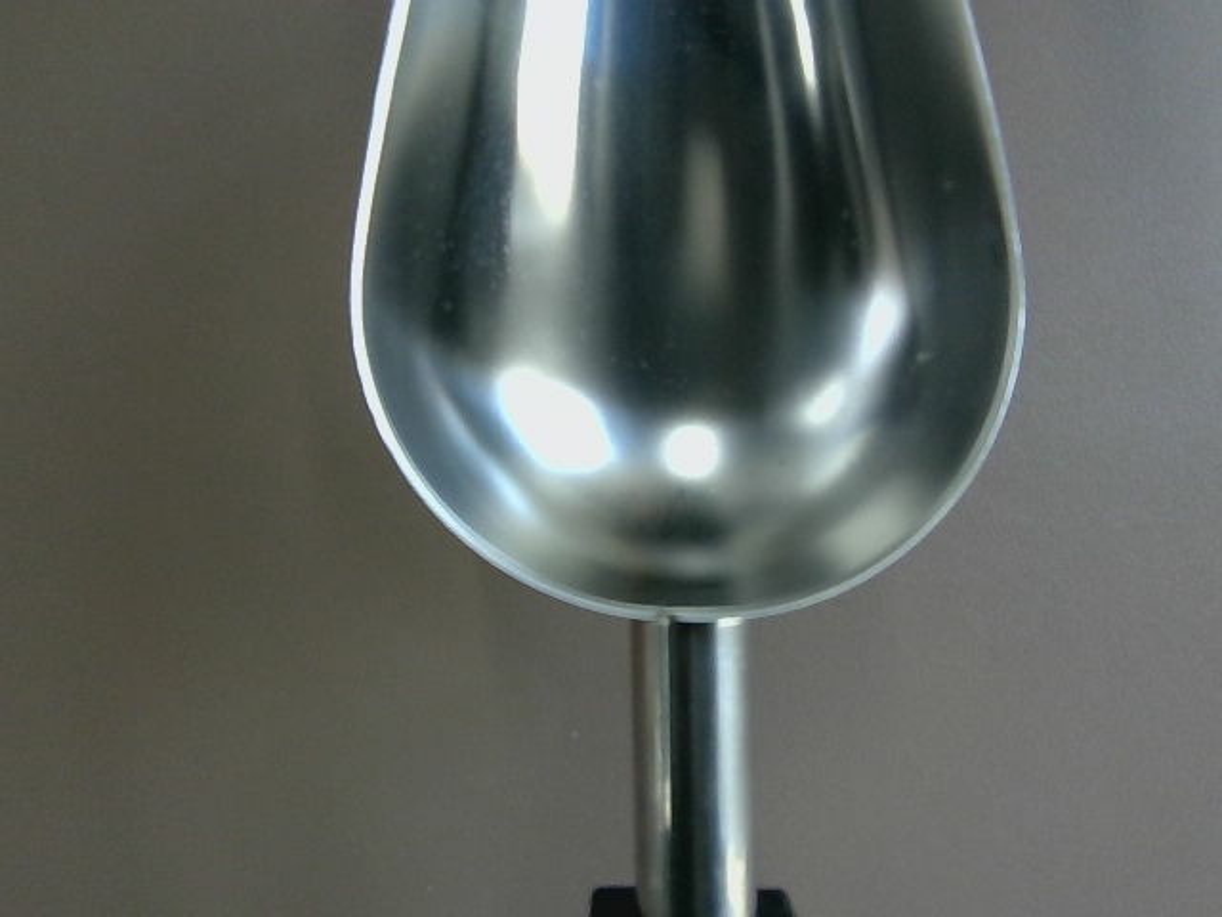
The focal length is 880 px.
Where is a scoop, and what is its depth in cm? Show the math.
Position in the image: (690, 277)
Endpoints: (396, 458), (982, 458)
Apparent span = 982 - 396 = 586 px
Actual span ~ 9.1 cm
Depth = focal length * actual span / apparent span = 880 * 9.1 / 586 = 13.7 cm
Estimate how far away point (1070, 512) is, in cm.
20.8
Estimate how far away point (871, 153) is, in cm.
14.9
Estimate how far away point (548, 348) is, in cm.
14.3
